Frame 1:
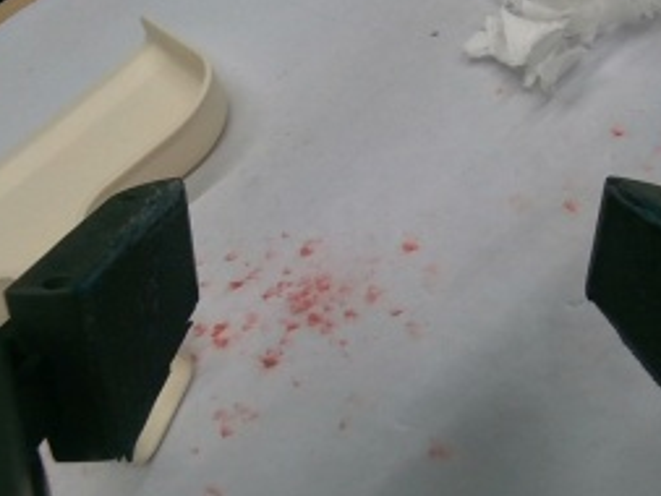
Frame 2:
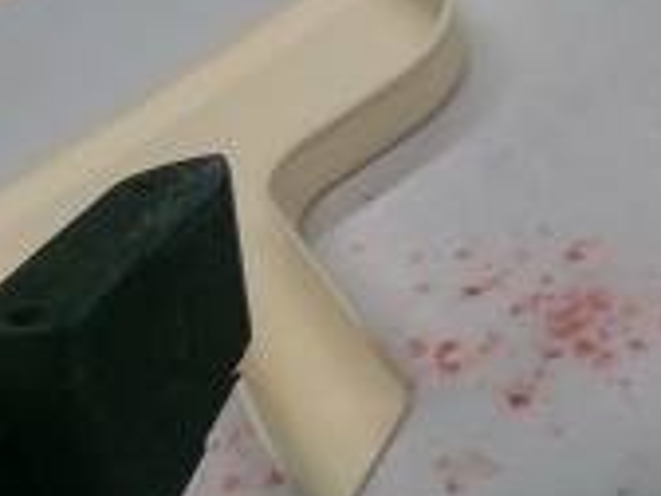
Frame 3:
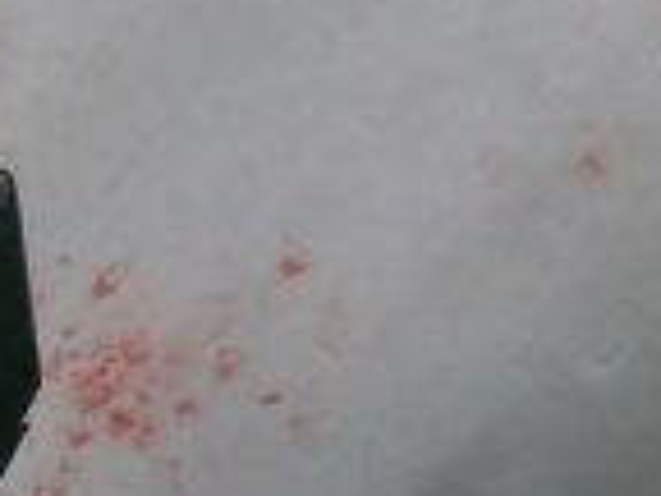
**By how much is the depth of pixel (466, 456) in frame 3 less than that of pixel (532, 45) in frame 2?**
0.110 m

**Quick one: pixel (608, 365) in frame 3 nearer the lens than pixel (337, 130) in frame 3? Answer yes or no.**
yes

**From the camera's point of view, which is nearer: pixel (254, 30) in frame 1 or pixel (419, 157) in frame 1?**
pixel (419, 157) in frame 1

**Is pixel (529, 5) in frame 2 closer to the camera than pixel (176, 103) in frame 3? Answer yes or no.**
no

